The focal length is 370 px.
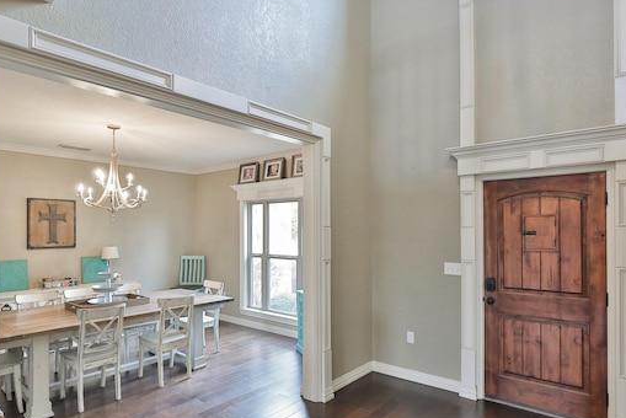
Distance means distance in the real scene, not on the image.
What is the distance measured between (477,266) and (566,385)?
3.85ft

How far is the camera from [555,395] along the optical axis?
10.4 feet

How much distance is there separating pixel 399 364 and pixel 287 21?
11.8 feet

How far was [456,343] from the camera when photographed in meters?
3.64

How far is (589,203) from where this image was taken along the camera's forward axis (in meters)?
3.08

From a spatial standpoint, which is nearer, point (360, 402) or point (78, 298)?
point (360, 402)

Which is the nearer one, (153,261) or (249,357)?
(249,357)

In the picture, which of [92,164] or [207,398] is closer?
[207,398]

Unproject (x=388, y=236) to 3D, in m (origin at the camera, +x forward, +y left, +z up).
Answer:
(4.12, -0.83, -0.31)

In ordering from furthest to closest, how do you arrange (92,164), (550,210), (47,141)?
1. (92,164)
2. (47,141)
3. (550,210)

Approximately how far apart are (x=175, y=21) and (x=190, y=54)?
0.21m

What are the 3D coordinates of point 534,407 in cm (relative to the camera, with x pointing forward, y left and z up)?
(324, -193, -174)

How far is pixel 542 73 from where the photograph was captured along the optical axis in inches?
132

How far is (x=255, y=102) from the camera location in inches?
115

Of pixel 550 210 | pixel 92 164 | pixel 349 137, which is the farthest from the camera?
pixel 92 164

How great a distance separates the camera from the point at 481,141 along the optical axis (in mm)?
3621

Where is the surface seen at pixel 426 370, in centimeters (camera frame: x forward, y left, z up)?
(382, -117, -168)

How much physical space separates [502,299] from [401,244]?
108 cm

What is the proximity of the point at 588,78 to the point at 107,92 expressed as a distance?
361 centimetres

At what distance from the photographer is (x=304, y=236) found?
11.8 ft

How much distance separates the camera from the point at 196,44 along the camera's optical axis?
254 centimetres

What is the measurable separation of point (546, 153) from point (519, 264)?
0.99m

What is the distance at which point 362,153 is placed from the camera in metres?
4.15
